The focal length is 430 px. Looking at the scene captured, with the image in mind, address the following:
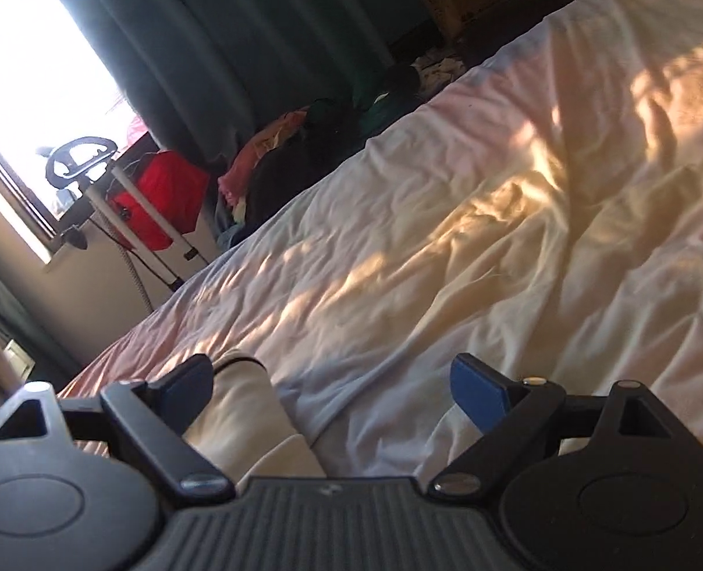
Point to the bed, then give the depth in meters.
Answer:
(528,199), 0.369 meters

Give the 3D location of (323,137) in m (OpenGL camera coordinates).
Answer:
(-0.074, 0.405, -1.135)

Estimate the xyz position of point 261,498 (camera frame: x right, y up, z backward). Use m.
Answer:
(-0.013, -0.031, -0.055)

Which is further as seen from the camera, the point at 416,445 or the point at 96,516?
the point at 416,445

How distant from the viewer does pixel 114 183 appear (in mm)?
1208

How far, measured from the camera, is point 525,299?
0.287 meters

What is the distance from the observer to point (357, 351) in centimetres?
36.2

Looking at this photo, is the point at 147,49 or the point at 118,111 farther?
the point at 118,111

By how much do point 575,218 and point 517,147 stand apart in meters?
0.156

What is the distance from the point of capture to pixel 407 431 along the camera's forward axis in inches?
10.64

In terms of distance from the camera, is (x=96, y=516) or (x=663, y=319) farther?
(x=663, y=319)

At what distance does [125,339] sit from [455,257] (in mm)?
609

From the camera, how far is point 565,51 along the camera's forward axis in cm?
49.8

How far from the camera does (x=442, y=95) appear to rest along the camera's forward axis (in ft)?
2.135

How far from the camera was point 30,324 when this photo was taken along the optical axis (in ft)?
5.214

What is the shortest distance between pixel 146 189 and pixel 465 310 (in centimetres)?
123.9

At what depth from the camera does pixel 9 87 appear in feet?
4.364

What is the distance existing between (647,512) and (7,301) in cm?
217.9
